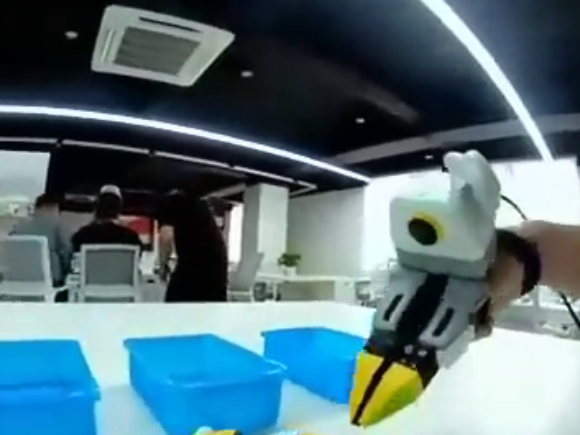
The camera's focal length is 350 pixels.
Question: Given the spot at pixel (207, 125) and the spot at pixel (551, 225), return the one closer to the camera.
[a] the spot at pixel (207, 125) [b] the spot at pixel (551, 225)
Answer: b

Question: Distance of the spot at pixel (313, 15) from the lens?
[a] 14.15 metres [b] 7.60 metres [c] 4.08 metres [d] 2.19 metres
Answer: d

Question: Give me the range from the camera to the spot at pixel (243, 286).
[a] 5.17 metres [b] 1.07 metres [c] 1.80 metres [d] 3.05 metres
Answer: d

Question: How far into the scene is the spot at pixel (61, 87), counting from the camera?
[a] 1.55 metres [b] 2.68 metres
Answer: b

Question: How far is the spot at pixel (50, 97) from where the picture was taken?
[a] 1.76 metres [b] 1.11 metres [c] 4.45 metres [d] 2.80 metres
Answer: d

